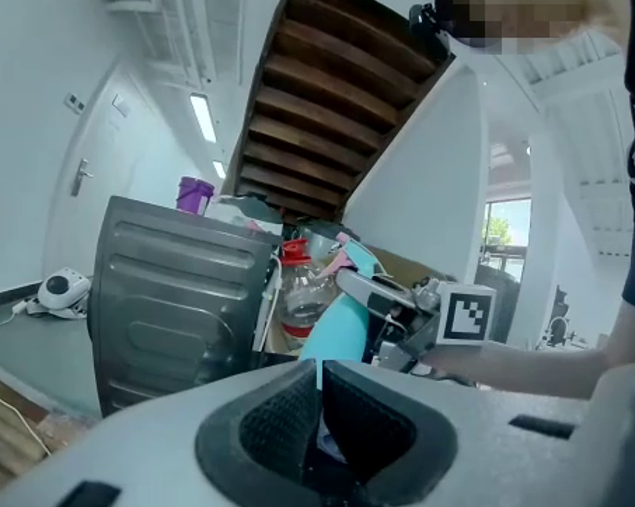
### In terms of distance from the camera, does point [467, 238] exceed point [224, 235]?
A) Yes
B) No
A)

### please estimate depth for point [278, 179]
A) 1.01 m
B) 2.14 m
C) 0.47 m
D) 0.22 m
B)

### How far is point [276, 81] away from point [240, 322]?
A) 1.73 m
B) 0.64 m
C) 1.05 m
A)

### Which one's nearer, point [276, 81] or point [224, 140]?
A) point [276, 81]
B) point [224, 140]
A)

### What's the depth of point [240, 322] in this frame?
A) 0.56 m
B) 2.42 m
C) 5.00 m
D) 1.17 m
A)

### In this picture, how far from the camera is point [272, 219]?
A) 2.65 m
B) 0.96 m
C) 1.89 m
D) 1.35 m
D)

